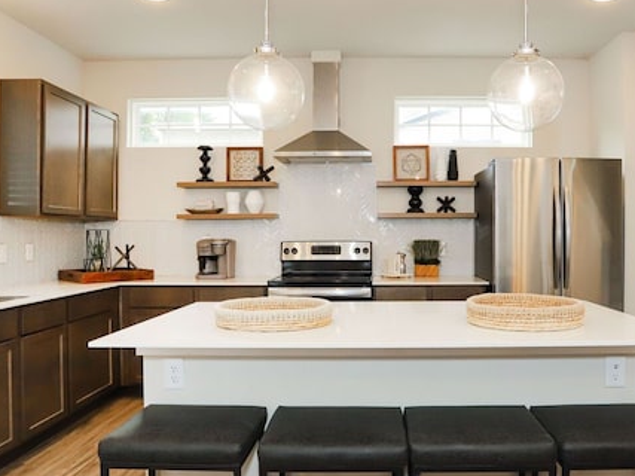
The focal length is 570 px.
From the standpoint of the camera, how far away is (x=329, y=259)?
460 centimetres

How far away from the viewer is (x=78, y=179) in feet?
14.3

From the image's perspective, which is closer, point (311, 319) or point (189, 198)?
point (311, 319)

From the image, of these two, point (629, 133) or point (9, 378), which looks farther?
point (629, 133)

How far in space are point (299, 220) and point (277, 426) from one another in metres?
3.19

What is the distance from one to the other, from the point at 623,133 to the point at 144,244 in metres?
3.98

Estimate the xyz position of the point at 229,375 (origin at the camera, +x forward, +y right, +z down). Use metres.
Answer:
(2.14, -0.32, 0.52)

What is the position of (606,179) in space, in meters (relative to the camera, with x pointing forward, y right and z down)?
(3.95, 2.09, -0.43)

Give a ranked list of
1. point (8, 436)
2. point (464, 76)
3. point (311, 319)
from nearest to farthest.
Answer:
1. point (311, 319)
2. point (8, 436)
3. point (464, 76)

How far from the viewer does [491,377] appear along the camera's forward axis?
2054 millimetres

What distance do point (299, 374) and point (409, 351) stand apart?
420 mm

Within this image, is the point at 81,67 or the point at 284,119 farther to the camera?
the point at 81,67

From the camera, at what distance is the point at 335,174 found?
4.86m

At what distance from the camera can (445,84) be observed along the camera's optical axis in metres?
4.83

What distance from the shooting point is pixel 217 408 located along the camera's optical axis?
199cm

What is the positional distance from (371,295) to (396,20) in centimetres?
195

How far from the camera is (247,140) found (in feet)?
16.6

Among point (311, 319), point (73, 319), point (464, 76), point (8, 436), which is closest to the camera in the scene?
point (311, 319)

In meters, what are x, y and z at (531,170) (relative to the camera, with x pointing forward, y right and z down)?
(3.94, 1.52, -0.48)

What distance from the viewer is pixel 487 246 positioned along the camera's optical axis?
421 centimetres

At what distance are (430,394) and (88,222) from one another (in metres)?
3.85

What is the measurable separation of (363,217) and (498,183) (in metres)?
1.26

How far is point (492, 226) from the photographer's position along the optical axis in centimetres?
403
